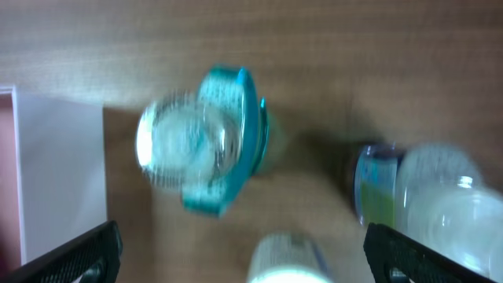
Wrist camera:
Lining my fingers up with the container at x=287, y=260 takes a sideways move of 2.9 centimetres to the right.
Only counting the approach direction, the container at x=287, y=260 is forward of the fingertip plane by 6.6 centimetres.
On the wrist cam picture, the container at x=287, y=260 is away from where the fingers aim, vertically, by 9.2 centimetres down.
